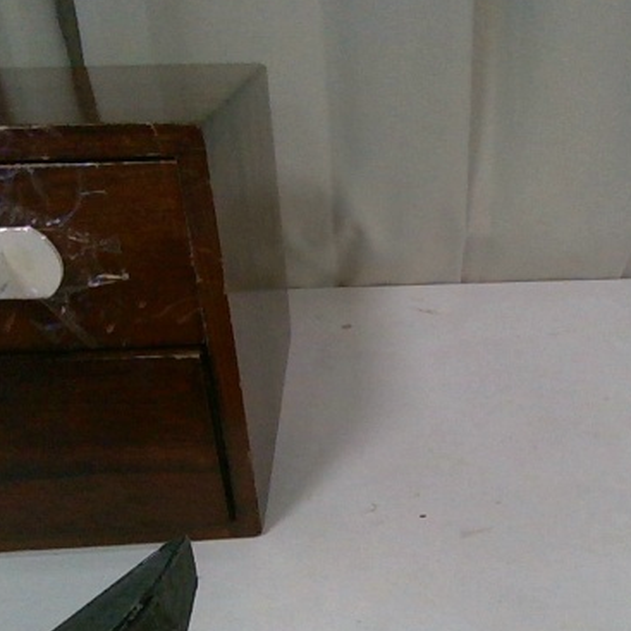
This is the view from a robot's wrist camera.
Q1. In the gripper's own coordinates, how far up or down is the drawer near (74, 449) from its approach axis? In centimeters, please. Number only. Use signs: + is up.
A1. -11.7

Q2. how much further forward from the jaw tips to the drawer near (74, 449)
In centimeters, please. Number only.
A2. 19.8

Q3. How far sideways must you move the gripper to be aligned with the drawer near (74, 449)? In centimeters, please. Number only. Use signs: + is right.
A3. -17.0

